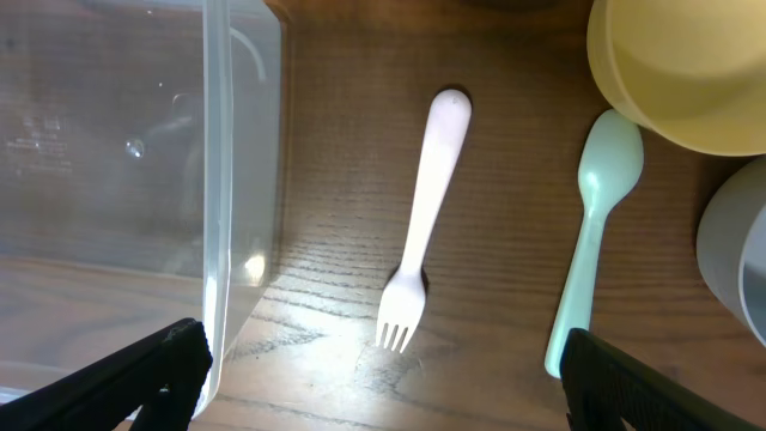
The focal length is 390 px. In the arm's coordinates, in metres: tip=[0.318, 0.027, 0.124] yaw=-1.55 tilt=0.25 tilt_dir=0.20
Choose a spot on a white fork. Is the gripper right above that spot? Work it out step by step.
White fork: at (418, 228)
Spot straight below the gripper: (391, 231)
Error right in the picture ≈ 0.016 m
Error up in the picture ≈ 0.004 m
Picture right, in the arm's axes = (cos(yaw), sin(yaw)) = (cos(-1.55), sin(-1.55)) = (0.021, -1.000)
Picture up, in the arm's axes = (-sin(yaw), cos(yaw)) = (1.000, 0.021)
Move = error right × picture right + error up × picture up = 0.016 × (0.021, -1.000) + 0.004 × (1.000, 0.021) = (0.004, -0.016) m
Goal = tip + move = (0.318, 0.027) + (0.004, -0.016) = (0.322, 0.011) m
Length of the move = √(0.004² + (-0.016)²) = 0.016 m
Lined up (within 0.02 m)? 0.016 < 0.02, so yes
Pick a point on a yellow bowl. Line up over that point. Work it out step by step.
Yellow bowl: at (682, 72)
Spot straight below the gripper: (391, 231)
Error right in the picture ≈ 0.152 m
Error up in the picture ≈ 0.089 m
Picture right, in the arm's axes = (cos(yaw), sin(yaw)) = (cos(-1.55), sin(-1.55)) = (0.021, -1.000)
Picture up, in the arm's axes = (-sin(yaw), cos(yaw)) = (1.000, 0.021)
Move = error right × picture right + error up × picture up = 0.152 × (0.021, -1.000) + 0.089 × (1.000, 0.021) = (0.092, -0.150) m
Goal = tip + move = (0.318, 0.027) + (0.092, -0.150) = (0.410, -0.123) m
Length of the move = √(0.092² + (-0.150)²) = 0.176 m
Already lined up (within 0.02 m)? 0.176 ≥ 0.02, so no
